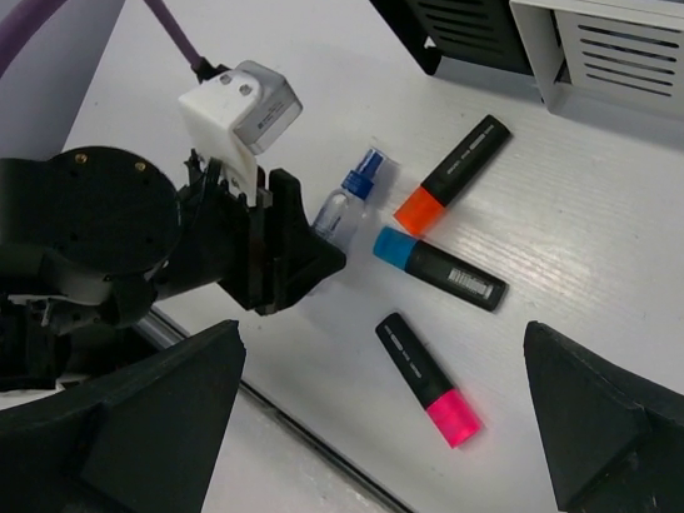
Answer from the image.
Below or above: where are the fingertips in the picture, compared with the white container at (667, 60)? Below
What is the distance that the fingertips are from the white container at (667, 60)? About 0.21 metres
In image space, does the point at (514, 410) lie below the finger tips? Yes
